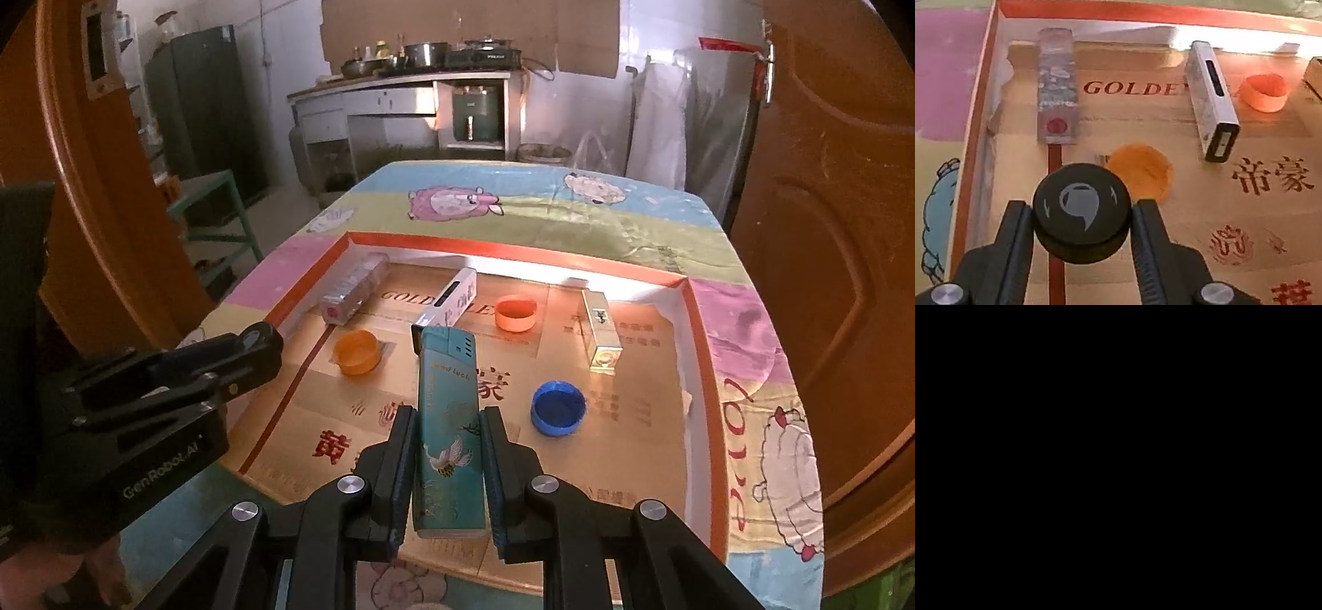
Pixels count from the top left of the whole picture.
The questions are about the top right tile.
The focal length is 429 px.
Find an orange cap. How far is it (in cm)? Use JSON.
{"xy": [1139, 170], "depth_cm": 18.6}
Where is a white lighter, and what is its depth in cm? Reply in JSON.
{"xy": [1212, 100], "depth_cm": 20.2}
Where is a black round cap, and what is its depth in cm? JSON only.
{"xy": [1082, 213], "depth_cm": 11.9}
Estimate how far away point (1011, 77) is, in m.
0.242
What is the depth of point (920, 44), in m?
0.265
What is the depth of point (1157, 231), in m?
0.103
